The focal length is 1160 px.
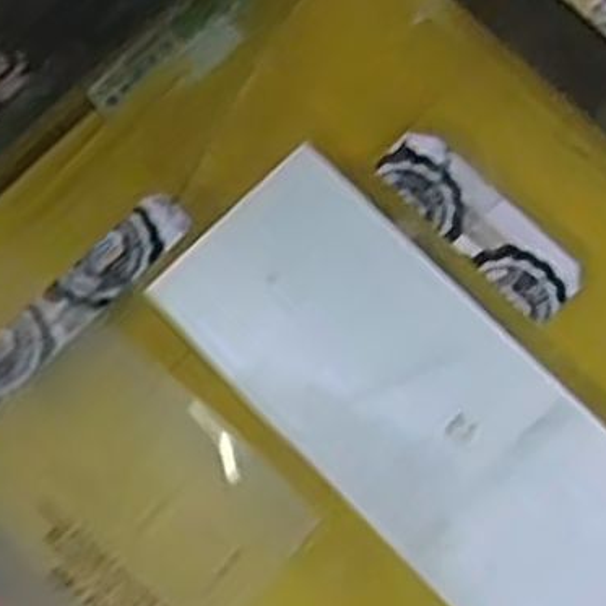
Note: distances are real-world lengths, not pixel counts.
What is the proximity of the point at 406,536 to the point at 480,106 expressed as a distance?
0.26 m

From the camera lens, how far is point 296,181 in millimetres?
621

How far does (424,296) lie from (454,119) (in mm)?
128

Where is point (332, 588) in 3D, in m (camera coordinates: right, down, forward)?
(0.015, 0.150, 0.600)

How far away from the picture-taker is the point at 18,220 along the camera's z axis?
0.64 m

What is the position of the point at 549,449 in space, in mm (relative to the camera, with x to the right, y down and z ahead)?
(124, 73, 572)

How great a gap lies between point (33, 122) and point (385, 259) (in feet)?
0.69

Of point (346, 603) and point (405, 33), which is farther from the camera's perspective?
point (405, 33)

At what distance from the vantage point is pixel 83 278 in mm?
622

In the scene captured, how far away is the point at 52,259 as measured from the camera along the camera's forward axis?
24.97 inches

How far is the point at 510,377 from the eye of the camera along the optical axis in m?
0.58

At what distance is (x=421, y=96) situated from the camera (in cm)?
67.6

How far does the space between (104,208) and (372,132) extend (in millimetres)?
158

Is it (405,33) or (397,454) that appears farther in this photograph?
(405,33)

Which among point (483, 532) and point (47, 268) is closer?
point (483, 532)

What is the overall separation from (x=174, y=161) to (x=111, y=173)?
0.04 meters

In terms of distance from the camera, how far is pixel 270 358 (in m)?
0.60

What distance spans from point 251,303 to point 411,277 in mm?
85

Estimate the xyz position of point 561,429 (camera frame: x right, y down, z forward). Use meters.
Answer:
(0.130, 0.063, 0.573)

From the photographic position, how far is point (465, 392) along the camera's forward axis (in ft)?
1.92

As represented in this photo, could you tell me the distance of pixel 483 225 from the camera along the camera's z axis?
0.61 m
